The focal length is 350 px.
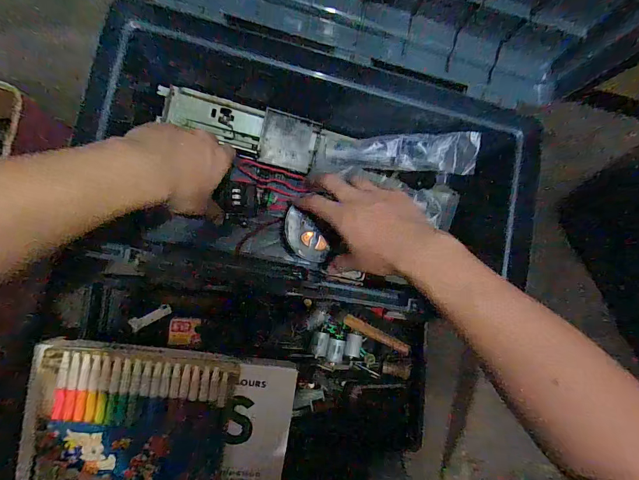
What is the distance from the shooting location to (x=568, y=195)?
1.253 feet

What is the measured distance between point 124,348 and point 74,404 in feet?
0.234

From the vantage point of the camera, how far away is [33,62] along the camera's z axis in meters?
0.571

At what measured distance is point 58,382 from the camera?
14.42 inches

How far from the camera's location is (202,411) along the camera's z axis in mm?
390

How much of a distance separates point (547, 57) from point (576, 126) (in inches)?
3.14

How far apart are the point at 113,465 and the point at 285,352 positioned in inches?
8.63

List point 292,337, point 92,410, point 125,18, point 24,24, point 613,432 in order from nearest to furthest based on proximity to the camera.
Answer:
point 613,432 → point 125,18 → point 92,410 → point 292,337 → point 24,24

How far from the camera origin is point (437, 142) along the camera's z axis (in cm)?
43.4

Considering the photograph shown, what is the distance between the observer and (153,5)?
0.351 metres

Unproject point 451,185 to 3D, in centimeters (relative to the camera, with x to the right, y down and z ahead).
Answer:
(18.1, -7.5, 47.5)

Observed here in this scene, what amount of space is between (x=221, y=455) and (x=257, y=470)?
0.048 m

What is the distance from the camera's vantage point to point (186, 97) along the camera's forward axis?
43.6 cm

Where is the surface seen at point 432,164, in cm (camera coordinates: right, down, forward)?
(14.5, -9.6, 44.4)

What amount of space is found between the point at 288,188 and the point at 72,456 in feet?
1.260

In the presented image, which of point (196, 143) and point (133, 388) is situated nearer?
point (196, 143)

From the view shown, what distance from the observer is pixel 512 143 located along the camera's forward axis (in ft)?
1.362

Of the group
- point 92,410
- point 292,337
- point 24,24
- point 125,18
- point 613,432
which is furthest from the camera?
point 24,24

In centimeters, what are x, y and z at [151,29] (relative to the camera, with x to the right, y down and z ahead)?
(-17.5, -21.9, 36.1)

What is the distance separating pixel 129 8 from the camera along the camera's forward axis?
33.8 cm

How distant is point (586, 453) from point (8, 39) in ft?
2.846

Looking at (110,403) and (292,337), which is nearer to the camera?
(110,403)

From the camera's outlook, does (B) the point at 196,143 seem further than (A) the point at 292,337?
No
